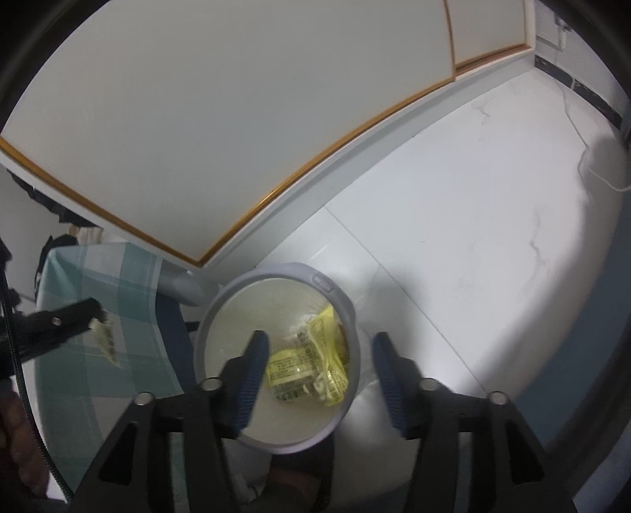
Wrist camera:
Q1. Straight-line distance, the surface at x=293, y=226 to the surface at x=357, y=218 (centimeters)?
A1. about 14.7 cm

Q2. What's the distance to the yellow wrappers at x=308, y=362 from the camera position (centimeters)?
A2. about 38.1 cm

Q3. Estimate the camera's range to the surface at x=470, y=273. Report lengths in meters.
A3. about 0.386 m

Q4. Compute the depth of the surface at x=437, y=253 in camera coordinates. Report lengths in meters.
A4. about 0.422 m

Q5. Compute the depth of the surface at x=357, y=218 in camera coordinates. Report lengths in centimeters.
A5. about 50.8 cm

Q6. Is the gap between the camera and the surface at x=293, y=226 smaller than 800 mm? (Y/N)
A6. Y

